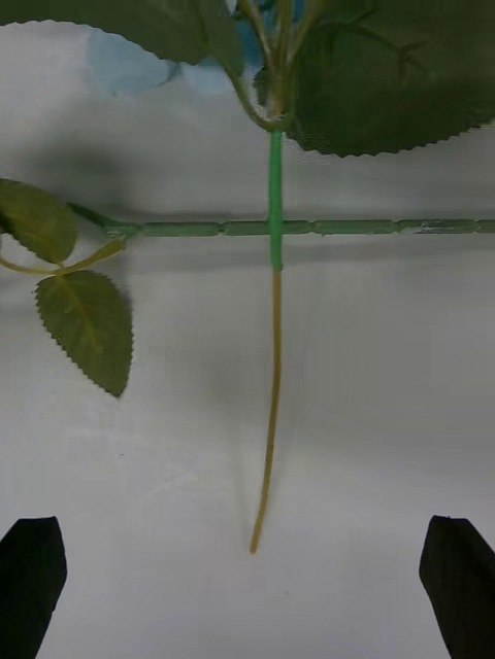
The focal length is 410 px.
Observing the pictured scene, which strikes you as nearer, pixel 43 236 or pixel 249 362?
pixel 43 236

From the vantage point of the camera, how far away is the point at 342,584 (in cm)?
18.5

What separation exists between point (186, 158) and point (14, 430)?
0.144 metres

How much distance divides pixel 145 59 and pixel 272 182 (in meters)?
0.073

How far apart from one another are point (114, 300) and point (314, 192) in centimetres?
9.4

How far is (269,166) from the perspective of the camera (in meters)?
0.167

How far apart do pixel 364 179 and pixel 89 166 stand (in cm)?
11.5

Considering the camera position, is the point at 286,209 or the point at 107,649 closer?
the point at 286,209

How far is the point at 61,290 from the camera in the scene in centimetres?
16.1

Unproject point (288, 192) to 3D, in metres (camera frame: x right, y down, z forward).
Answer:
(0.018, -0.057, 0.168)

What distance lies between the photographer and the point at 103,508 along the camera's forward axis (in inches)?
7.31

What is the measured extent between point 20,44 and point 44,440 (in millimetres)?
170

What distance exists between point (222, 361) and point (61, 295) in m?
0.071

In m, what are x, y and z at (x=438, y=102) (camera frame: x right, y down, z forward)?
(0.075, -0.089, 0.156)

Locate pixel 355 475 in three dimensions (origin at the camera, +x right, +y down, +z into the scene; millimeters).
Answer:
(49, 65, 180)

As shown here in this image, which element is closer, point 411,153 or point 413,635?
point 411,153

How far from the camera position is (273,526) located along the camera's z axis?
0.184 metres

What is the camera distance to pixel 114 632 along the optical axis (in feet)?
0.631

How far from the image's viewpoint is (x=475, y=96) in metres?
0.155

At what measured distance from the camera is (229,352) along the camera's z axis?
176mm

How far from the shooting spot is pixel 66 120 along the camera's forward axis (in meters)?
0.168
